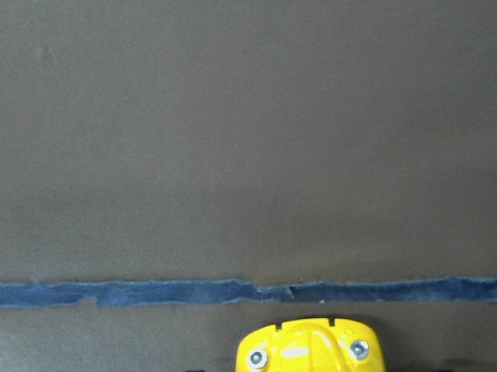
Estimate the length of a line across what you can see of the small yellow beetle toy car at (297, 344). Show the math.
Actual size: about 4.5 cm
Edge pixels: (239, 344), (379, 344)
Apparent size = 379 - 239 = 140 px
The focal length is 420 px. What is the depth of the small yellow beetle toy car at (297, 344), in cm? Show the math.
Distance from the camera = focal length * actual size / apparent size = 420 * 4.5 / 140 = 13.5 cm
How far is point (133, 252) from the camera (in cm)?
14.3
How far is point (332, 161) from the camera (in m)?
0.135
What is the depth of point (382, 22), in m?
0.126
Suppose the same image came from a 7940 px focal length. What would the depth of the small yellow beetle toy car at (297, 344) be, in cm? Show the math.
Distance from the camera = focal length * actual size / apparent size = 7940 * 4.5 / 140 = 255.2 cm
